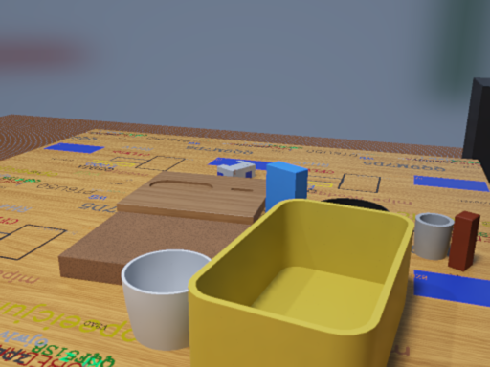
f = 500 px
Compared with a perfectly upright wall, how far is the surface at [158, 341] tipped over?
9°
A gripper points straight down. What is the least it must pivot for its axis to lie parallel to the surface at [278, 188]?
0°
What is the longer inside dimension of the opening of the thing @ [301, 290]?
0.194 meters
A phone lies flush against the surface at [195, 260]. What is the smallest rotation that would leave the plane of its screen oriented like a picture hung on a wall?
3°
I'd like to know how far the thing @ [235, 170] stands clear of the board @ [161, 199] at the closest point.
0.007 meters
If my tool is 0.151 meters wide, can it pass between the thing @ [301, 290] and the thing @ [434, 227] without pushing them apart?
no
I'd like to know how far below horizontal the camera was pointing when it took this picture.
18°
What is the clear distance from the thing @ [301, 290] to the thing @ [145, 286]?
0.007 meters
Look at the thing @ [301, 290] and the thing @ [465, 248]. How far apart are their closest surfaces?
0.084 meters
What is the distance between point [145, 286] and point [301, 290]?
0.142 meters
